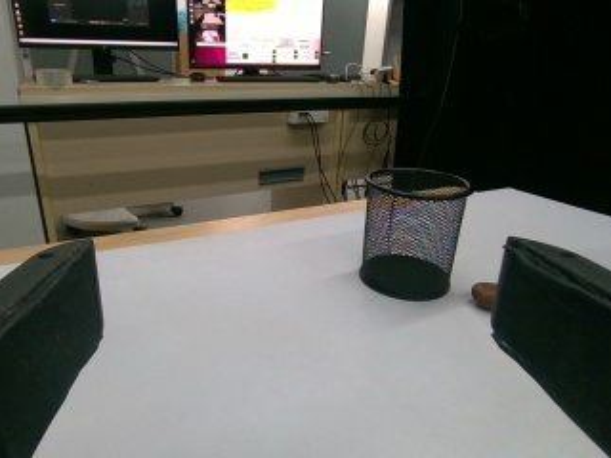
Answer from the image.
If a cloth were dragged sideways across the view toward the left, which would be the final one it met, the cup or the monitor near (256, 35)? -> the monitor
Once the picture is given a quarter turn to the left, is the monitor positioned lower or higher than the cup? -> lower
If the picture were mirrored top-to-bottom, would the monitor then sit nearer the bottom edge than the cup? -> yes
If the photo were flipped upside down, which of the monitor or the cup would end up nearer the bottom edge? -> the monitor
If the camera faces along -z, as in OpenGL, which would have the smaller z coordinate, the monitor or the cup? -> the monitor
